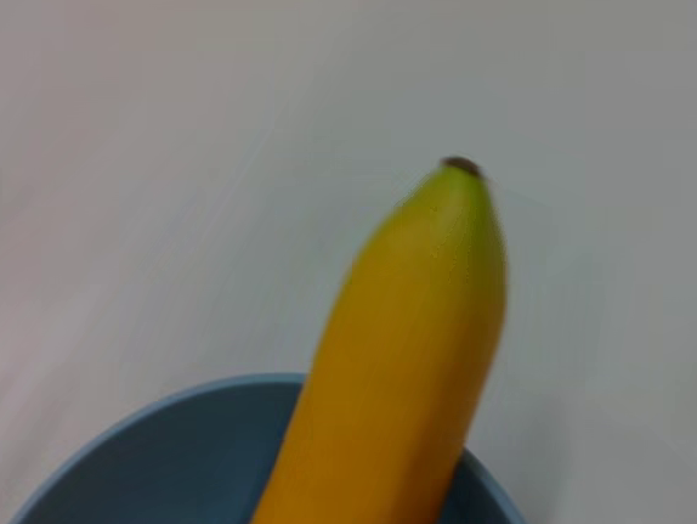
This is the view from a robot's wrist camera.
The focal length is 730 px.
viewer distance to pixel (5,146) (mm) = 457
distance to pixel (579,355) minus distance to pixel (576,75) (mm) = -97
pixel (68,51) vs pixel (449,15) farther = pixel (68,51)
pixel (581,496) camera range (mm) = 235
